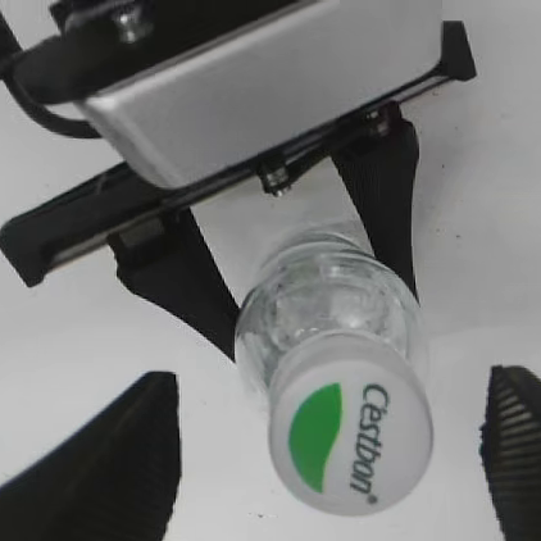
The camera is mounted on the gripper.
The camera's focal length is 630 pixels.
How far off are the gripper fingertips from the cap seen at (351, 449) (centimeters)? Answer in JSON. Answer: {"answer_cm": 0.8}
